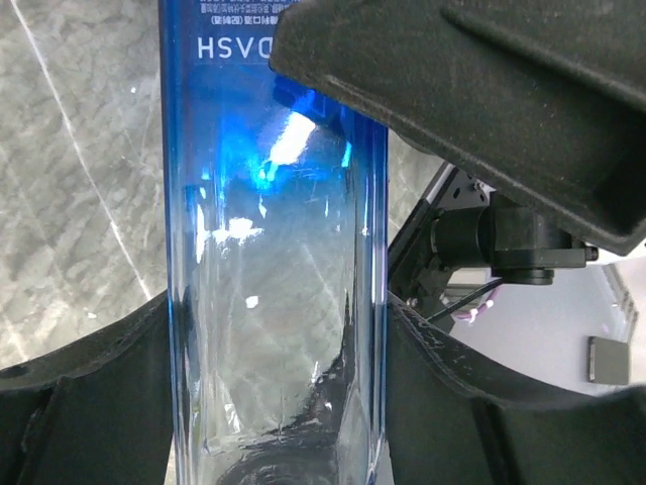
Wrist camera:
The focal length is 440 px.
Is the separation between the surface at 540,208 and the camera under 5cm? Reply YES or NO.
NO.
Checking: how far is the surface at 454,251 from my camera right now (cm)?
About 44.6cm from the camera.
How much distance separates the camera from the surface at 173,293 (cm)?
I'd estimate 11.2cm.
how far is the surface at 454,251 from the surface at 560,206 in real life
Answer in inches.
Roughly 14.7in in a straight line.
